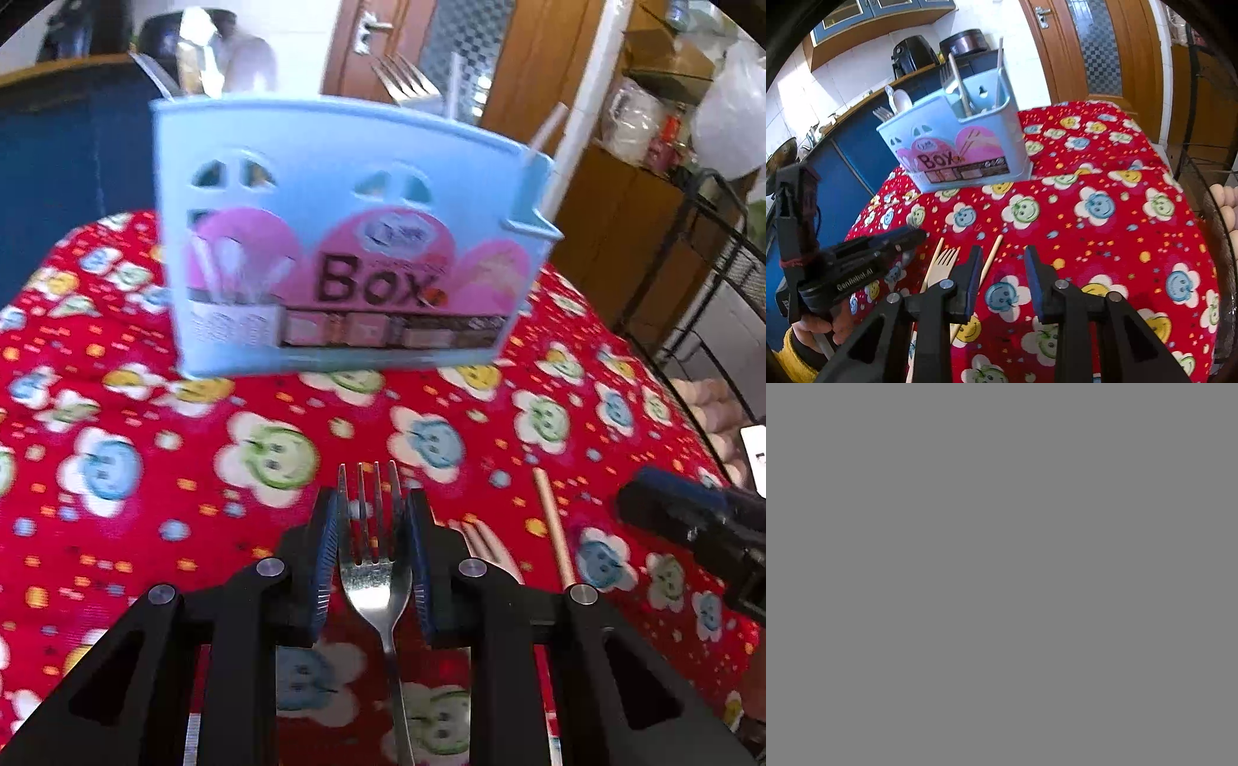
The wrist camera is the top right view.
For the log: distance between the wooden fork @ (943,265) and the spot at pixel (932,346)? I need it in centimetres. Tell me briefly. About 13.2 centimetres.
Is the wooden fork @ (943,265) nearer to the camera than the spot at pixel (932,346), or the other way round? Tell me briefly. The spot at pixel (932,346) is nearer the lens.
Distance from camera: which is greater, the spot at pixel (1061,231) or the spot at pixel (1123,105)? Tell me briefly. My answer is the spot at pixel (1123,105).
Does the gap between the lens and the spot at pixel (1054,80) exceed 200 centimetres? no
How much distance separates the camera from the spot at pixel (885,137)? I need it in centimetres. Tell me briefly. Depth: 20.7 centimetres.
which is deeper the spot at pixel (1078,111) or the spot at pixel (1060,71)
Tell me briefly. The spot at pixel (1060,71).
